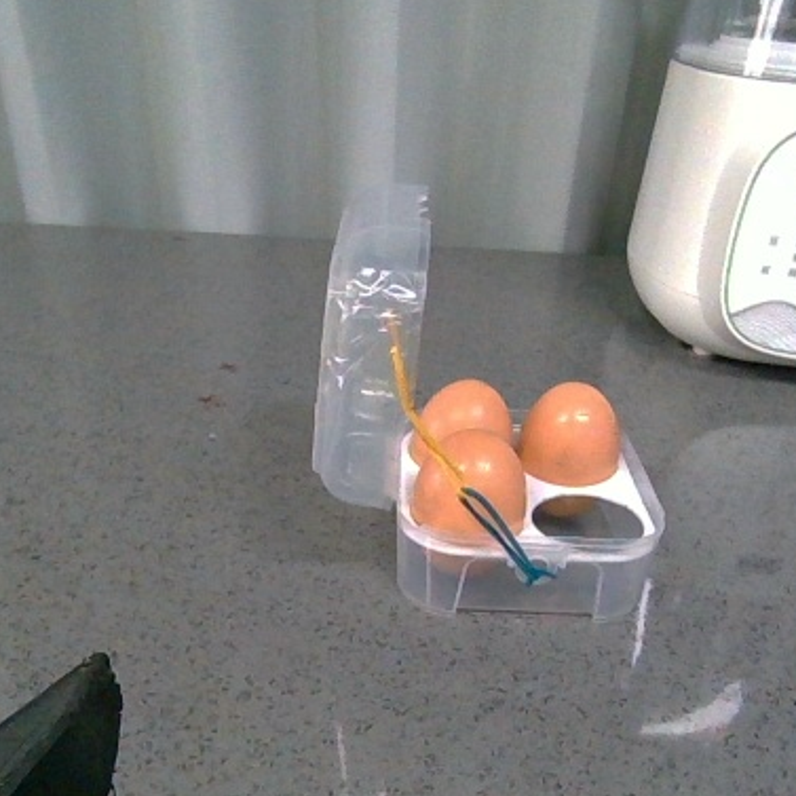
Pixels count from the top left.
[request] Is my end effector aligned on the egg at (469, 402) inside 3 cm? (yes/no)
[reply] No
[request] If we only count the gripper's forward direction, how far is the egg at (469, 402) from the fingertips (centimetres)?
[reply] About 23.9 cm along the axis.
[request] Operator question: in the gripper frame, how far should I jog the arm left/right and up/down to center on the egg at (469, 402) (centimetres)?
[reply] Move the gripper 2.5 cm to the right and 6.4 cm down.
